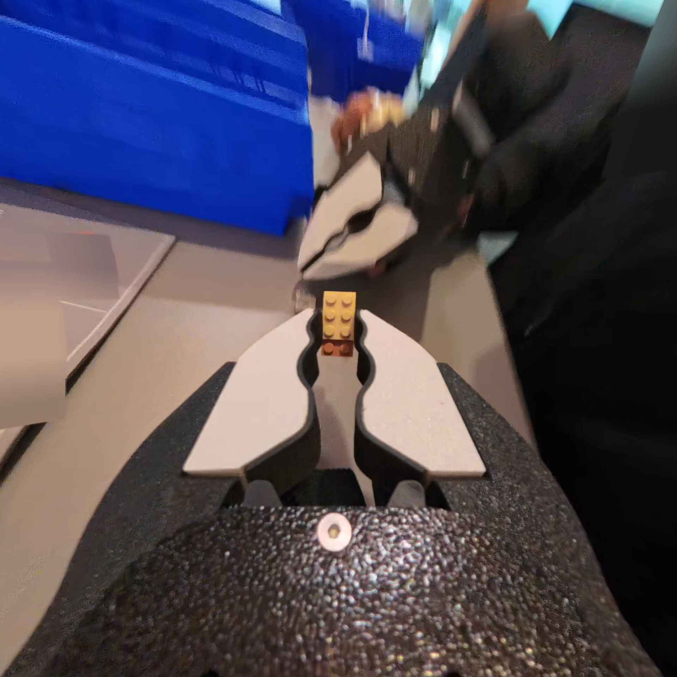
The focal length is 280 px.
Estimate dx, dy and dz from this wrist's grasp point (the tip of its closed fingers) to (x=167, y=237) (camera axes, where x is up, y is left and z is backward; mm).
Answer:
(69, 136, -84)

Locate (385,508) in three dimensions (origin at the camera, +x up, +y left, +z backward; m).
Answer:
(-0.031, -0.009, -0.052)

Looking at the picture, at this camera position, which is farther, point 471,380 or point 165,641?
point 471,380

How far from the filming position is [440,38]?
3006 mm

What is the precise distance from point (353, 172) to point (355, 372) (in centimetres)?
14.5

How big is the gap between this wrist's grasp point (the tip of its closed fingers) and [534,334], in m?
0.228

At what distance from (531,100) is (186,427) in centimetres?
19.3

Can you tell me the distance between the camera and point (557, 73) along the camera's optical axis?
12.7 cm

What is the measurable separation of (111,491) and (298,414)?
0.041 m

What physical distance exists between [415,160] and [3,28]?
24.1 centimetres

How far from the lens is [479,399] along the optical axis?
80 mm

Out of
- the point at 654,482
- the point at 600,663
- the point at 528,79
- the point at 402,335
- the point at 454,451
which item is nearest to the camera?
the point at 600,663

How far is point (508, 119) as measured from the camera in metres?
0.148

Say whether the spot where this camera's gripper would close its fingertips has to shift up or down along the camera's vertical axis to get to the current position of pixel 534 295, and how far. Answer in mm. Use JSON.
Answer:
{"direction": "up", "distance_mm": 32}

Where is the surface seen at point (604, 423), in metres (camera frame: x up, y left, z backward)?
(-0.060, -0.187, -0.200)

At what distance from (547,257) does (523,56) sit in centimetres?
20.4

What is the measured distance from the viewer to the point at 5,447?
0.123 metres

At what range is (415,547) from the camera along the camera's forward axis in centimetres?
4.7

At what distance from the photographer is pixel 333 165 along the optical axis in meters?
0.389

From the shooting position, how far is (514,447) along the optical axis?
6.8 cm

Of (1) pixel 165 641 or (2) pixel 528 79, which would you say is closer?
(1) pixel 165 641

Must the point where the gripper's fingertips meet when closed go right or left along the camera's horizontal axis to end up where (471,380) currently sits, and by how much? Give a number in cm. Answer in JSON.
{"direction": "right", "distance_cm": 11.7}

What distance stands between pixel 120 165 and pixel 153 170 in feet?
0.075

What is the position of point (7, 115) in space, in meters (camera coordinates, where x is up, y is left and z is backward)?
(0.144, 0.215, -0.184)

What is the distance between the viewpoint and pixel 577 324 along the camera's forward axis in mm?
235

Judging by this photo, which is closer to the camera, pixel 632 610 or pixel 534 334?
pixel 632 610

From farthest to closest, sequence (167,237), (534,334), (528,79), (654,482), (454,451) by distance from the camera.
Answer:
(534,334) > (167,237) > (654,482) > (528,79) > (454,451)
